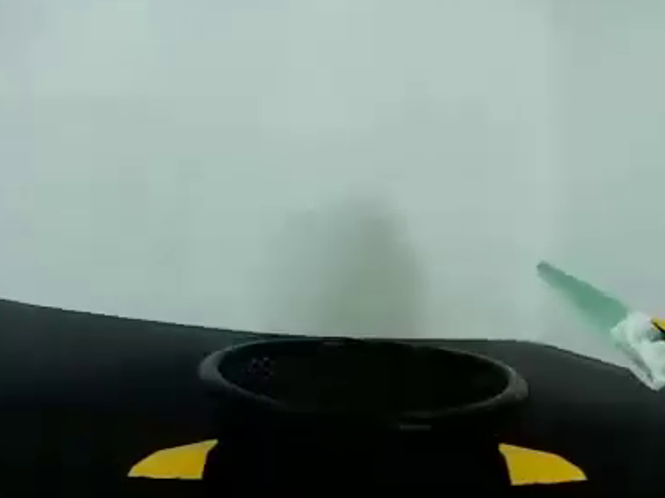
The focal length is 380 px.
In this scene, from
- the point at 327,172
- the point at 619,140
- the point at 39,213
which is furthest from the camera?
the point at 619,140

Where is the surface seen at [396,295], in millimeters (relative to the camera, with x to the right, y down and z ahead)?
(112, 81, 651)

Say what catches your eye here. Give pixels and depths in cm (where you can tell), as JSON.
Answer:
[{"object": "bare white wall", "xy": [311, 55], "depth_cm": 54.6}, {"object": "pale green broom handle", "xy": [580, 302]}]

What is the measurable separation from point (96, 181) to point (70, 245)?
96 mm

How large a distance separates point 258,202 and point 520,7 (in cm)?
81.1

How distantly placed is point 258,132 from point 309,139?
0.264 ft

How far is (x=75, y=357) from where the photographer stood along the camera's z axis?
289 mm

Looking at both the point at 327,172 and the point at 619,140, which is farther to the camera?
the point at 619,140

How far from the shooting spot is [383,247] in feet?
2.070

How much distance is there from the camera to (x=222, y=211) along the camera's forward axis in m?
0.524

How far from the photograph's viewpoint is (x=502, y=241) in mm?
743

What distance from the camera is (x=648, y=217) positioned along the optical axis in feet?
1.910

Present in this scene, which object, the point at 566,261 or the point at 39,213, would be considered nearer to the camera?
the point at 39,213

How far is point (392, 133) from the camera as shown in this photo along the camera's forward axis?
61.5 cm

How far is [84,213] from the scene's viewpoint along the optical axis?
44.2 cm

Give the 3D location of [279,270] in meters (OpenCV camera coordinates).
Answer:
(-0.081, 0.032, 0.566)

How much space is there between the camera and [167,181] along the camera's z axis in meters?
0.489

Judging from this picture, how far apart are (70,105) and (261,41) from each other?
303 mm
